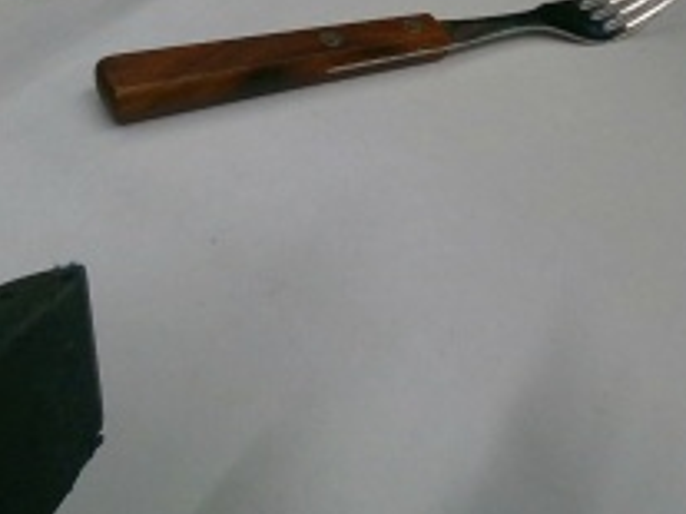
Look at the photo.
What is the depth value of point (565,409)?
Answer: It's 5.8 in away.
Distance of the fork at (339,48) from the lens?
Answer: Looks like 7.8 in.
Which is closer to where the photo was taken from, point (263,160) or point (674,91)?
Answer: Point (263,160).
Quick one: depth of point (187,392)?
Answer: Looks like 5.4 in.
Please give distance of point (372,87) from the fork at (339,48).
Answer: approx 0.6 in
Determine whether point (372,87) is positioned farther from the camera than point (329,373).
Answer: Yes.
